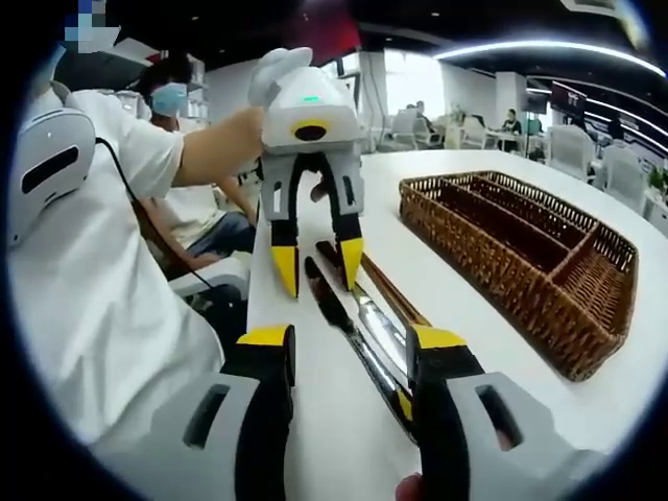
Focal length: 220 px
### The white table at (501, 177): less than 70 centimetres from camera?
yes

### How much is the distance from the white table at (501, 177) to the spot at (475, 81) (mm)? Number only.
5358

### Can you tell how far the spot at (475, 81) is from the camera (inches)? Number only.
140

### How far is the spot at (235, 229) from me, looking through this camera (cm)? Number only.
85

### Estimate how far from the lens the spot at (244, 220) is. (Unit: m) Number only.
0.90

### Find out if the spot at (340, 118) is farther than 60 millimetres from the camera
yes

